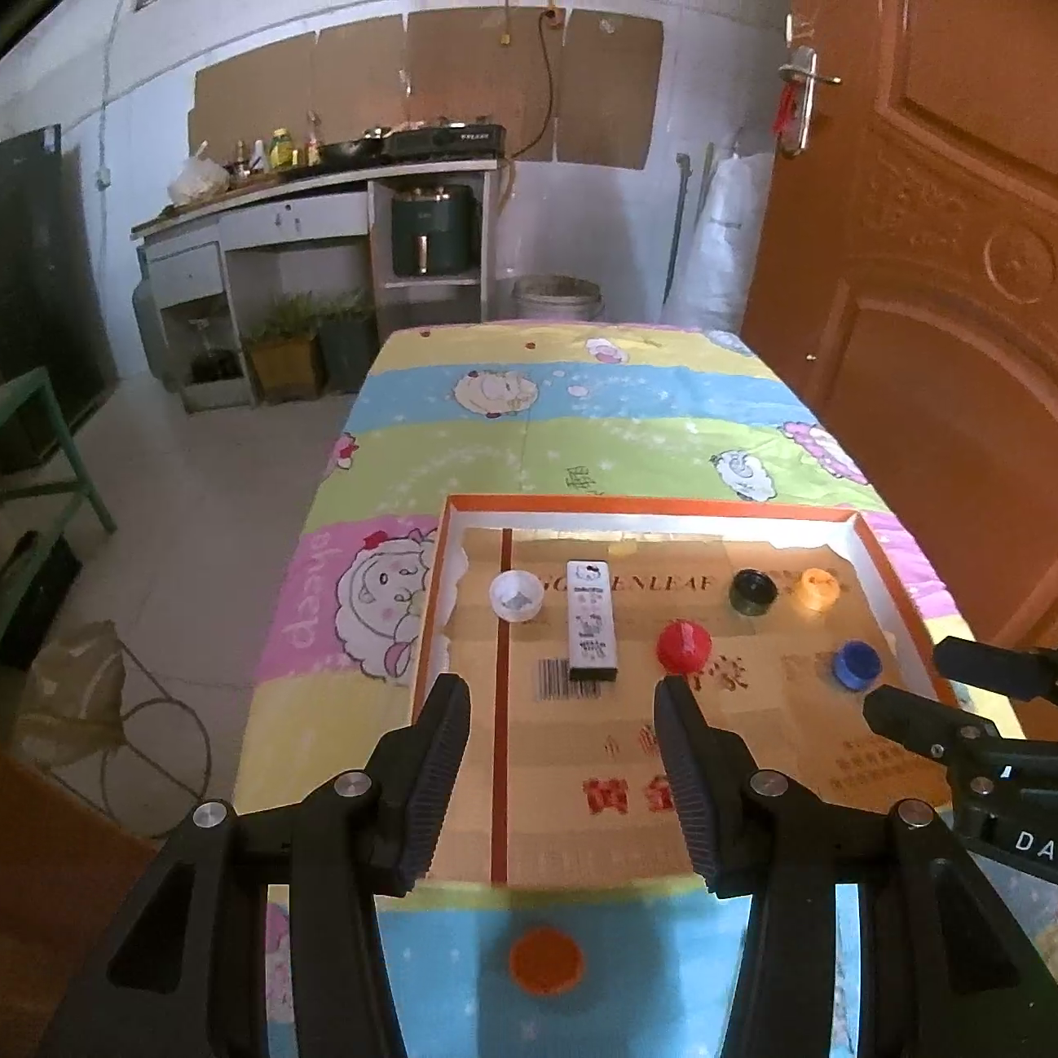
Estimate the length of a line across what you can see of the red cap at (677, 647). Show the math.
Actual size ≈ 3.1 cm
Edges: (656, 647), (711, 647)
Size in pixels = 711 - 656 = 55 px
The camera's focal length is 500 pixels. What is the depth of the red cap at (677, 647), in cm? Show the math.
Depth = focal length * actual size / size in pixels = 500 * 3.1 / 55 = 28.2 cm
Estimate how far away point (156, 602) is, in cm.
88.7
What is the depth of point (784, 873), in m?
0.06
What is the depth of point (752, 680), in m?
0.27
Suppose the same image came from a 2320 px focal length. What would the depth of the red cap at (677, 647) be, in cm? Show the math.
Depth = focal length * actual size / size in pixels = 2320 * 3.1 / 55 = 130.8 cm
